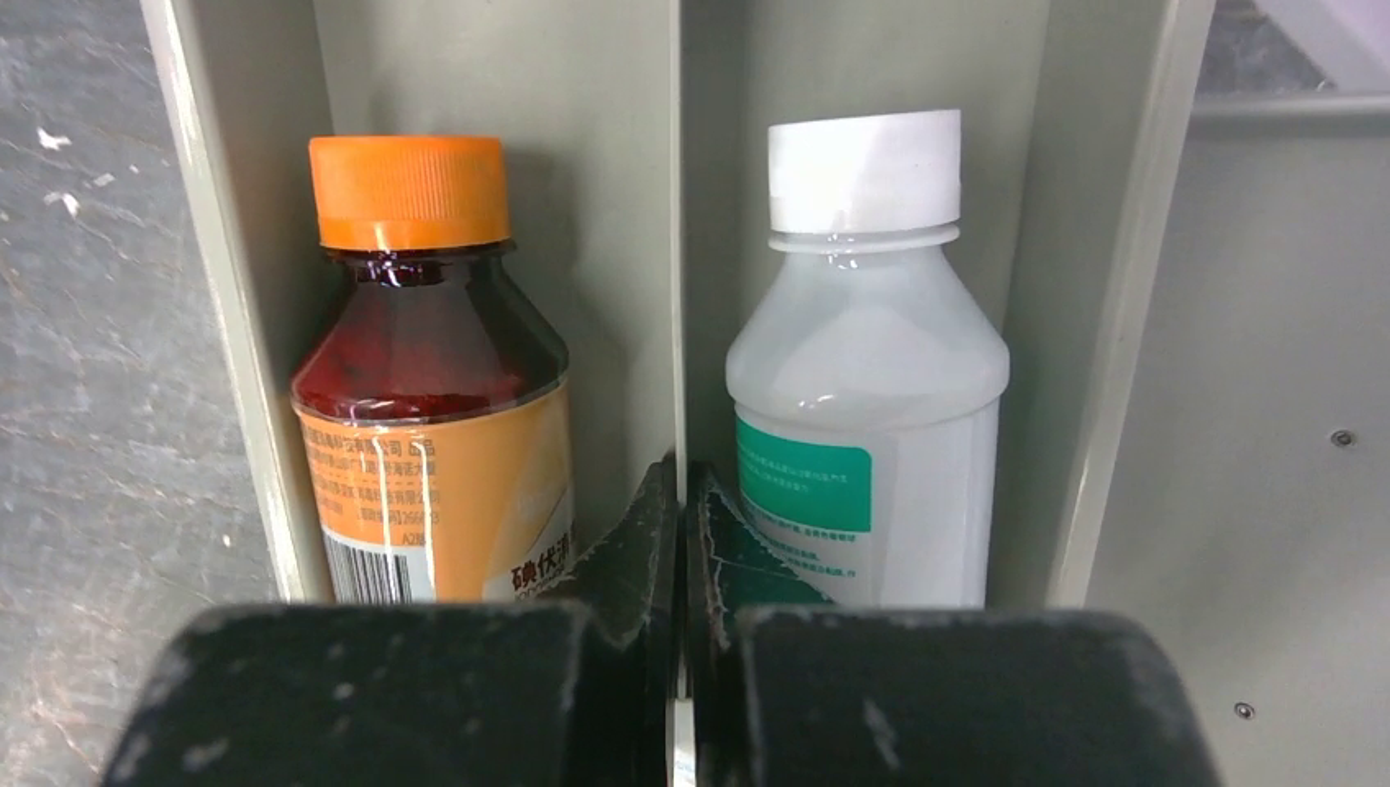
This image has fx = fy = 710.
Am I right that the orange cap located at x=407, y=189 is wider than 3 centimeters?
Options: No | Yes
No

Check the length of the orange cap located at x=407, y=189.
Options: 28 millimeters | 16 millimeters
28 millimeters

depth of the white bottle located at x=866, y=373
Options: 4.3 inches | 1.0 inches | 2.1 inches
4.3 inches

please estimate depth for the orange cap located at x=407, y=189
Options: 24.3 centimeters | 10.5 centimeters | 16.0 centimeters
10.5 centimeters

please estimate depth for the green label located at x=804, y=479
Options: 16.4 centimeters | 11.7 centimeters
11.7 centimeters

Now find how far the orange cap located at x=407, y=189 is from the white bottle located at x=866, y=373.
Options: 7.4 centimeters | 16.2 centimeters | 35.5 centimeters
7.4 centimeters

